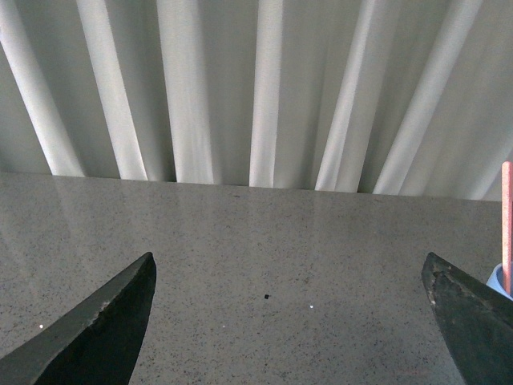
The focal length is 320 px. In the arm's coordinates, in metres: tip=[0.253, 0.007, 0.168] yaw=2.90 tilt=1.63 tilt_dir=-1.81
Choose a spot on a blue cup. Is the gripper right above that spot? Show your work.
Blue cup: at (495, 281)
Where the gripper would land: below the picture
Gap right in the picture: about 0.239 m
Gap up in the picture: about 0.169 m
Picture right, in the arm's axes = (cos(yaw), sin(yaw)) = (cos(2.90), sin(2.90)) = (-0.971, 0.239)
Picture up, in the arm's axes = (-sin(yaw), cos(yaw)) = (-0.239, -0.971)
Move = gap right * picture right + gap up * picture up = 0.239 * (-0.971, 0.239) + 0.169 * (-0.239, -0.971) = (-0.272, -0.107) m
Target = tip + move = (0.253, 0.007) + (-0.272, -0.107) = (-0.019, -0.100) m
Length of the move = sqrt((-0.272)^2 + (-0.107)^2) = 0.292 m
Lined up (within 0.02 m)? 0.292 >= 0.02, so no
